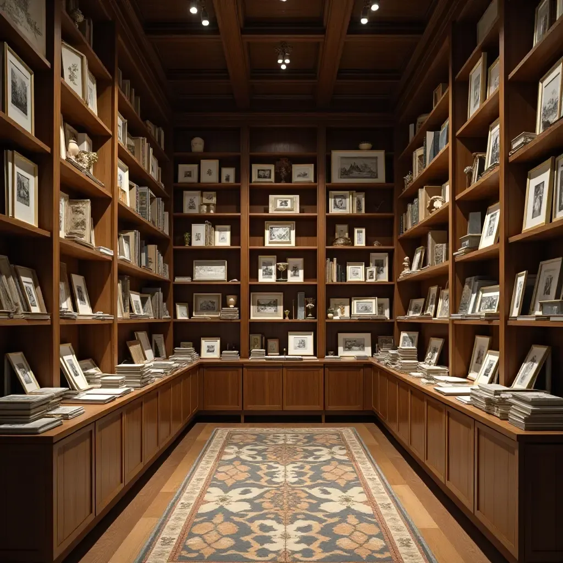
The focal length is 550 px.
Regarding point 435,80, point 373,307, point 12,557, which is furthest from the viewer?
point 373,307

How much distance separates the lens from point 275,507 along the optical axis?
371cm

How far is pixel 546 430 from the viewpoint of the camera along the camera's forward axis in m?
2.57

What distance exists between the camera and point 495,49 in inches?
162

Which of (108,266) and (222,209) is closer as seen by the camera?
(108,266)

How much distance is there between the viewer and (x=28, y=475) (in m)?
2.48

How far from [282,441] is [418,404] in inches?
70.3

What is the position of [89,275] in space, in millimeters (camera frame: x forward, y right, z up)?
(4336, -1522, 50)

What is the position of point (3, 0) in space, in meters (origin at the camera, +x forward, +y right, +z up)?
(2.79, -1.42, 1.43)

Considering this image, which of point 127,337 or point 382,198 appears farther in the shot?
point 382,198

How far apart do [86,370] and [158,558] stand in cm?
162

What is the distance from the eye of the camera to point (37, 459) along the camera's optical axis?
8.14ft

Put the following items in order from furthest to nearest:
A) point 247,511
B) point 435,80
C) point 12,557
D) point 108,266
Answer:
point 435,80
point 108,266
point 247,511
point 12,557

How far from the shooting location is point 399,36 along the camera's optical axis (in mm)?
5156

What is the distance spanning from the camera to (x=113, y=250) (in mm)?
4340

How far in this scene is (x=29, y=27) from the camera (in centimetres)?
307

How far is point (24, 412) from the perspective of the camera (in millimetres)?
2600

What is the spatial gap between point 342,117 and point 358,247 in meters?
1.67

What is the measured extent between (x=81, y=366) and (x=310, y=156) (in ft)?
14.2

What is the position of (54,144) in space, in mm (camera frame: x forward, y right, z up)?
(3260, -1354, 817)

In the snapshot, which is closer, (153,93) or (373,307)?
(153,93)

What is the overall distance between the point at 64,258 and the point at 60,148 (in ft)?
2.99

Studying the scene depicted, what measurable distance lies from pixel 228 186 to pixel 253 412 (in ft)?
9.25
